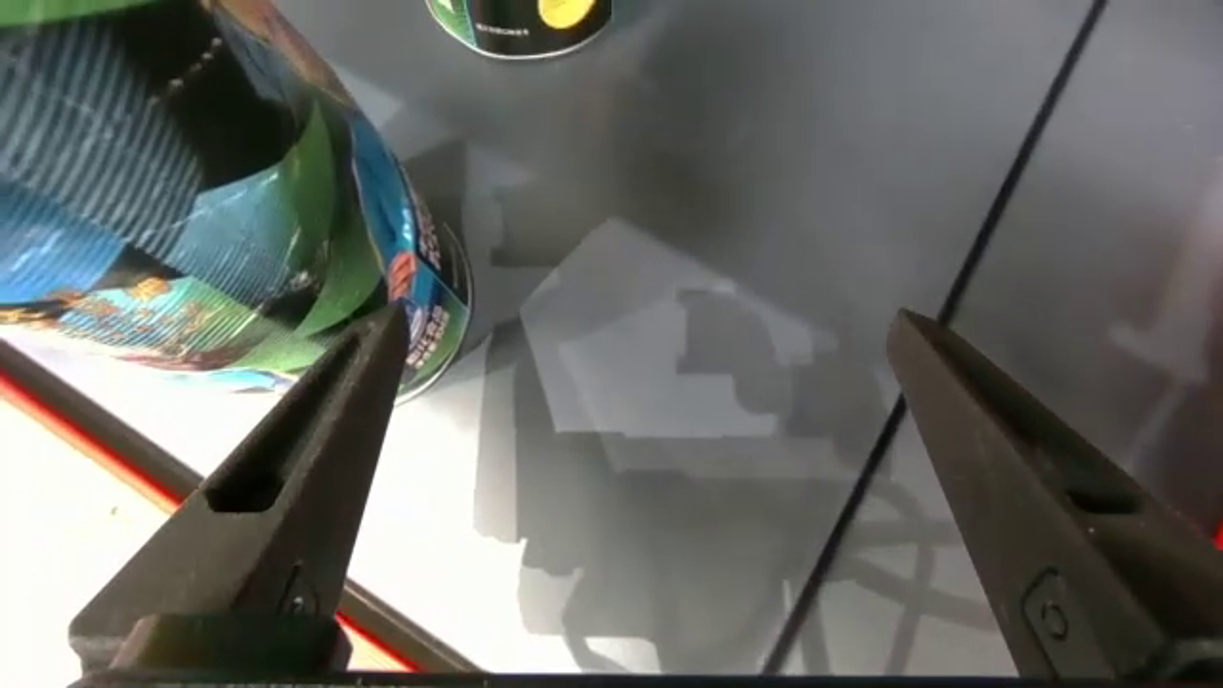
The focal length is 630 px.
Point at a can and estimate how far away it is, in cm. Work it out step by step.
Location: (516, 29)
Edges: (446, 29), (600, 29)
Size in the image = 600 - 446 = 154 px
Physical size ≈ 5.2 cm
Depth = focal length * physical size / size in the image = 630 * 5.2 / 154 = 21.3 cm
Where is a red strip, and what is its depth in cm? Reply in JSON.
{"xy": [58, 423], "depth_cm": 17.4}
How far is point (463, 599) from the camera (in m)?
0.17
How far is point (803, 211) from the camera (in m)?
0.19
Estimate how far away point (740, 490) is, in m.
0.17
